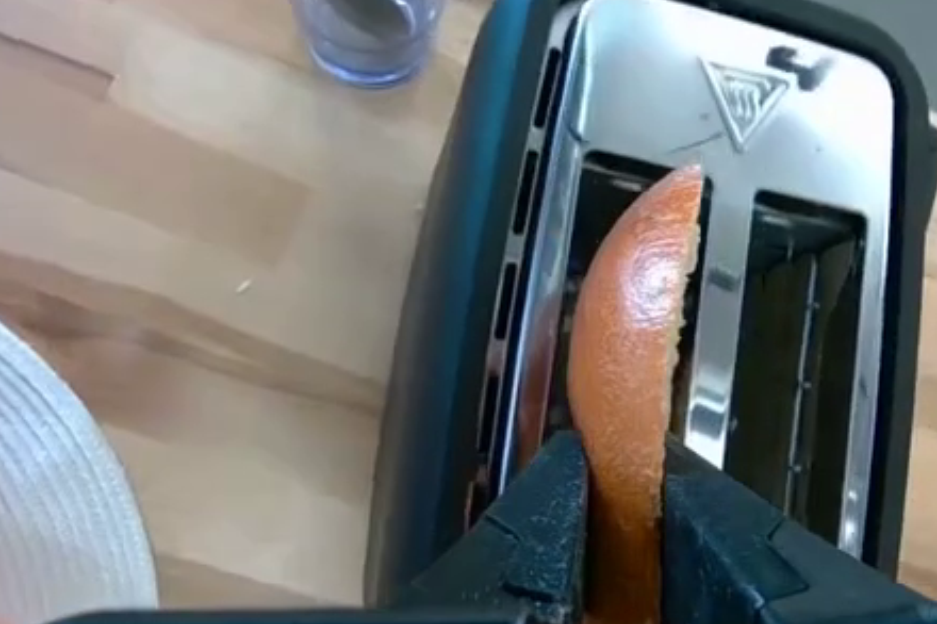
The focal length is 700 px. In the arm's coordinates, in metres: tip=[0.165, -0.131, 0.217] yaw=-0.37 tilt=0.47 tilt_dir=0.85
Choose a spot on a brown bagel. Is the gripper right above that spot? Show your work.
Brown bagel: at (629, 314)
Spot straight below the gripper: (500, 435)
Offset right in the image ≈ -0.002 m
Offset up in the image ≈ 0.024 m
Image right, in the arm's axes = (cos(yaw), sin(yaw)) = (cos(-0.37), sin(-0.37)) = (0.932, -0.362)
Image up, in the arm's axes = (-sin(yaw), cos(yaw)) = (0.362, 0.932)
Move = offset right · image right + offset up · image up = -0.002 · (0.932, -0.362) + 0.024 · (0.362, 0.932) = (0.007, 0.023) m
Target = tip + move = (0.165, -0.131) + (0.007, 0.023) = (0.172, -0.108) m
Distance to move = √(0.007² + 0.023²) = 0.024 m
Lined up (within 0.02 m)? 0.024 ≥ 0.02, so no
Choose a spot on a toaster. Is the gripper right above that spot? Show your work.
Toaster: at (646, 73)
Spot straight below the gripper: (500, 435)
Offset right in the image ≈ 0.020 m
Offset up in the image ≈ 0.095 m
Image right, in the arm's axes = (cos(yaw), sin(yaw)) = (cos(-0.37), sin(-0.37)) = (0.932, -0.362)
Image up, in the arm's axes = (-sin(yaw), cos(yaw)) = (0.362, 0.932)
Move = offset right · image right + offset up · image up = 0.020 · (0.932, -0.362) + 0.095 · (0.362, 0.932) = (0.053, 0.081) m
Target = tip + move = (0.165, -0.131) + (0.053, 0.081) = (0.218, -0.050) m
Distance to move = √(0.053² + 0.081²) = 0.097 m
Lined up (within 0.02 m)? 0.097 ≥ 0.02, so no
